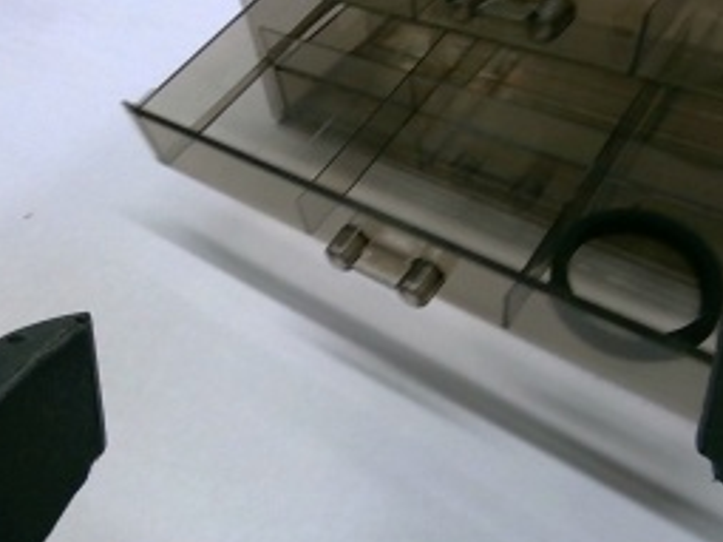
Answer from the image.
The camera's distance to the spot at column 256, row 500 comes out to 18.6 centimetres.
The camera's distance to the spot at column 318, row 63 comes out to 25.5 centimetres.
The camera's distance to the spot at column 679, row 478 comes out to 17.6 centimetres.
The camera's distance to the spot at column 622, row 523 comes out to 17.0 centimetres.
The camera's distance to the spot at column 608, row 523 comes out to 17.0 centimetres.
